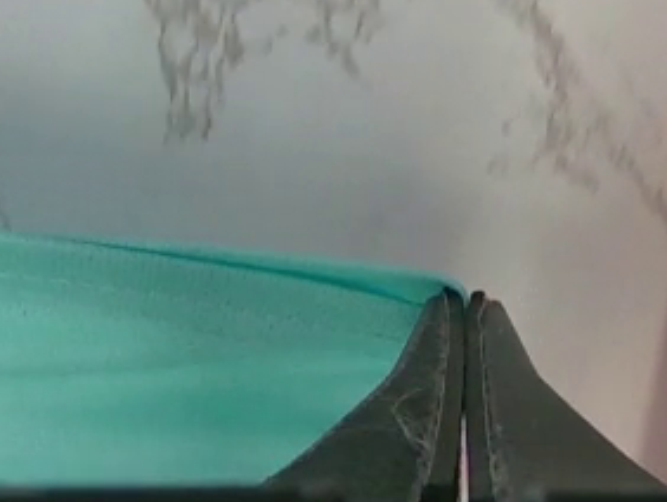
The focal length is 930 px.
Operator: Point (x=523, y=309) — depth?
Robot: 25.9 centimeters
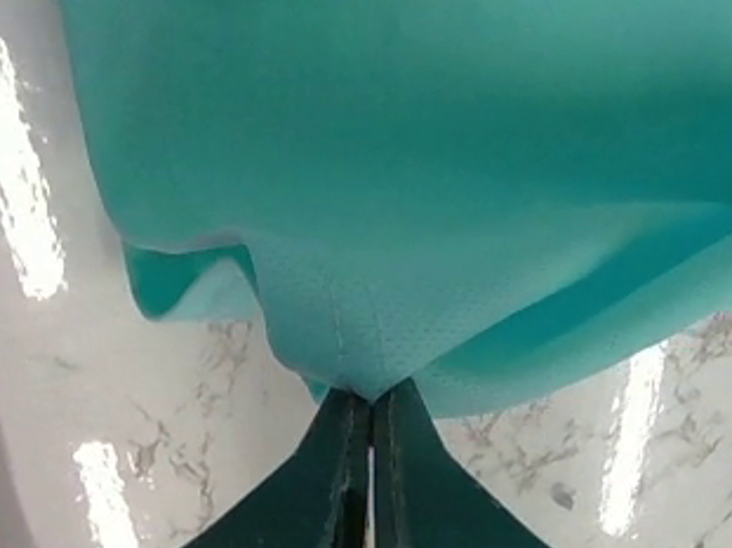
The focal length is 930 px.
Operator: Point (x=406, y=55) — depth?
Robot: 20.8 centimeters
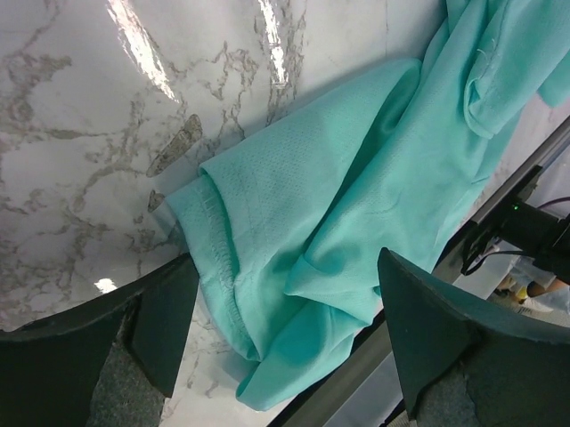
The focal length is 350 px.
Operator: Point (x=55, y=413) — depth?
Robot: 6.3 centimeters
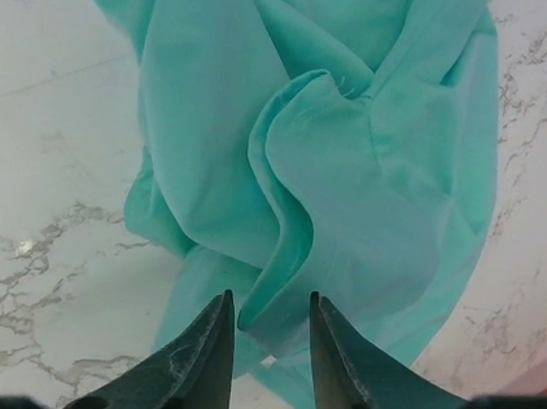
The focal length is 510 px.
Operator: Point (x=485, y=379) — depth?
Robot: 35.4 centimeters
